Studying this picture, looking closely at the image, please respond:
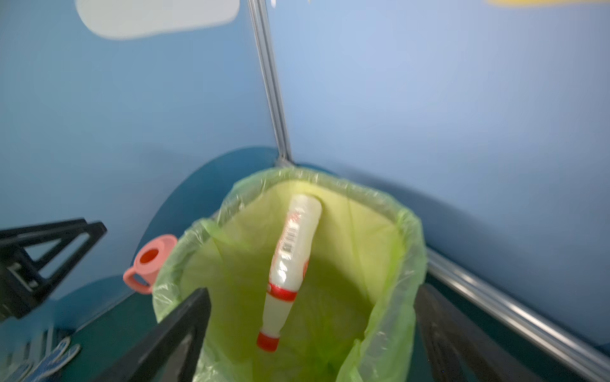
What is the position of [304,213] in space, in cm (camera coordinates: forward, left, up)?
(34.4, 0.2, -5.7)

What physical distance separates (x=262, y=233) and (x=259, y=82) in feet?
1.44

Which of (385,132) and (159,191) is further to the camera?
(159,191)

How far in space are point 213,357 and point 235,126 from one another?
0.54 m

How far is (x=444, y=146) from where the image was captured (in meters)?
0.36

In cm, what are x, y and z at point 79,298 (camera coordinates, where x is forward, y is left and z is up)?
(51.6, 54.8, -28.0)

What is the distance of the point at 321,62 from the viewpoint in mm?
484

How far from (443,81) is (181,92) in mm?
538

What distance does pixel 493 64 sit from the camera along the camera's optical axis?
0.27m

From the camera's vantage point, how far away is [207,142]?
0.59 metres

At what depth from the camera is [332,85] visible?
490 millimetres

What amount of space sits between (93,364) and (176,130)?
502 millimetres

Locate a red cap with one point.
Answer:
[267,343]

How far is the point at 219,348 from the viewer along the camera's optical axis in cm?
19.2

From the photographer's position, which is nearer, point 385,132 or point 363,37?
point 363,37

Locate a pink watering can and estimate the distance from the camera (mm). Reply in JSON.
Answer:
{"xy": [150, 261], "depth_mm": 484}

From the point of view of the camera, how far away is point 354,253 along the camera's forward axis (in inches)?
14.73

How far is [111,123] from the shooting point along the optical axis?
0.44 metres

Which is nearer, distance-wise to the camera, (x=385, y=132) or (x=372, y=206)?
(x=372, y=206)
